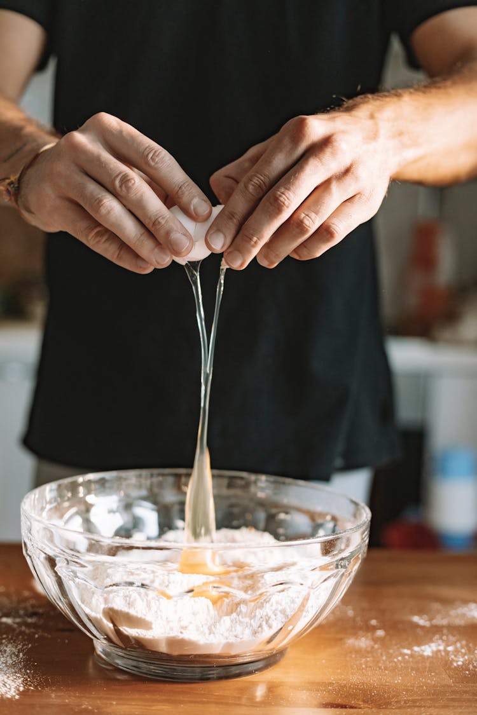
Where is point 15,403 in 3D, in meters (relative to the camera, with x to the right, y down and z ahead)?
(-0.61, 0.12, 2.26)

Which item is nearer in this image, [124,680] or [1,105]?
[124,680]

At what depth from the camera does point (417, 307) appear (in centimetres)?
273

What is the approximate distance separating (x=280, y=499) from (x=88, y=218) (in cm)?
36

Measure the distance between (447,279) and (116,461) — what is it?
6.45 feet

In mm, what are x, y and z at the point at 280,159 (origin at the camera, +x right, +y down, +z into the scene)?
(36, -170, 713)

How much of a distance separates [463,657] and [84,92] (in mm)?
820

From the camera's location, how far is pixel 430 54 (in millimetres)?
1087

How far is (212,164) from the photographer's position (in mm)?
1078

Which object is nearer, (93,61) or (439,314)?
(93,61)

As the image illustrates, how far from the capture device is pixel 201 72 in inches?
42.2

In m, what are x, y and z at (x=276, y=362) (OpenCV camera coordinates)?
(0.05, 0.01, 1.11)

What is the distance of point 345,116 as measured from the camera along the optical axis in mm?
757

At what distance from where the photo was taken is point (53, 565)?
26.2 inches

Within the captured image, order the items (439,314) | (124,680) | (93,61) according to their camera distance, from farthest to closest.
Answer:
(439,314) → (93,61) → (124,680)

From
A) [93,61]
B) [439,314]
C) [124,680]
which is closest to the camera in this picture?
[124,680]

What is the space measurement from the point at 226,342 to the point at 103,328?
166 mm

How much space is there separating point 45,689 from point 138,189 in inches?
16.1

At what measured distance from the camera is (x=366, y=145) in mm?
754

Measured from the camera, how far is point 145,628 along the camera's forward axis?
64cm

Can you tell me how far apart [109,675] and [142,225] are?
38cm

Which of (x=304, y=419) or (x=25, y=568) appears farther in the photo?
(x=304, y=419)

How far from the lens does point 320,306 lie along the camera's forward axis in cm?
111
